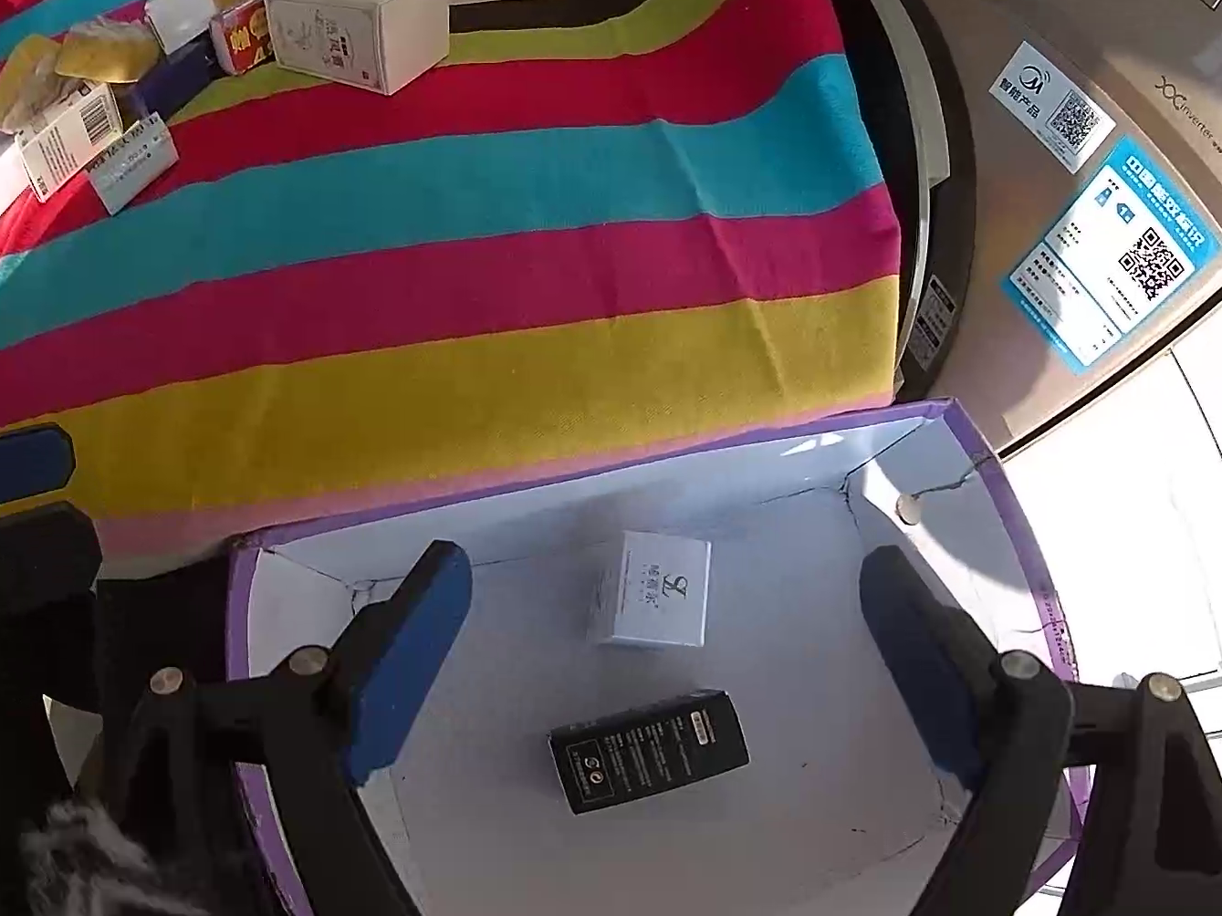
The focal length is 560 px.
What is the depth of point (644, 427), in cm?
16.8
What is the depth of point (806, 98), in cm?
21.9
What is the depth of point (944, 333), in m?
0.311
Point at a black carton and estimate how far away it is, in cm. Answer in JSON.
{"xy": [650, 748], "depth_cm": 20.6}
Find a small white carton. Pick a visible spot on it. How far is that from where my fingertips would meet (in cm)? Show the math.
Where the fingertips would meet: pixel (675, 545), depth ≈ 12.9 cm
Small white carton: pixel (654, 590), depth ≈ 19.8 cm
Ahead = object depth − fingertip depth = 19.8 − 12.9 = 6.9 cm
Right of the fingertips ≈ -0.7 cm
Down from the fingertips ≈ 3.7 cm
Distance = √(ahead² + right² + down²) = √(6.9² + (-0.7)² + 3.7²) = 7.9 cm
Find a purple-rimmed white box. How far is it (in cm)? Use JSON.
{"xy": [851, 858], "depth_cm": 21.8}
